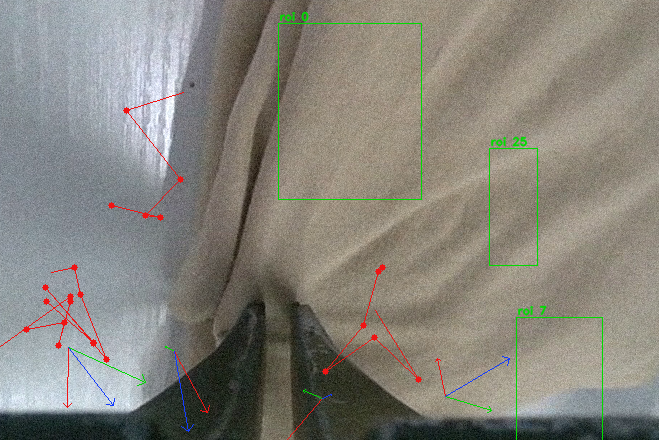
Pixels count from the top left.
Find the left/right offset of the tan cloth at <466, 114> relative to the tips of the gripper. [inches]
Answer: right: 2.1 in
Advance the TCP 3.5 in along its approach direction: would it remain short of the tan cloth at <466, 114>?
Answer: no
